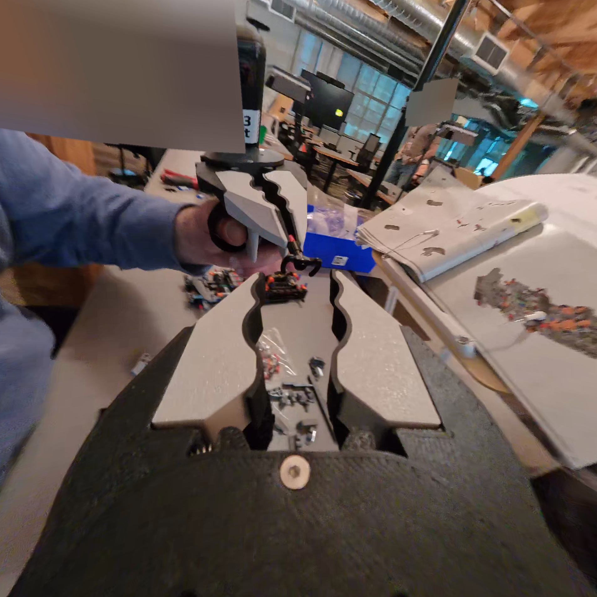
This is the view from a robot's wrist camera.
quick check: the surface at (x=450, y=295) or the surface at (x=23, y=291) closer to cam?
surface at (x=450, y=295)
Between the surface at (x=516, y=419) and the surface at (x=46, y=277), how far is it, in millimetres? Just the number.
1186
Nearer to camera: the surface at (x=419, y=7), or the surface at (x=84, y=244)?
surface at (x=84, y=244)
depth of the surface at (x=259, y=399)
In millimetres, please. Just the number.
76
dist the surface at (x=259, y=399) to the surface at (x=23, y=291), in millimetres? Just the number.
1005
distance the surface at (x=450, y=295) and the surface at (x=419, y=7)
In millimetres, please. Just the number.
5548
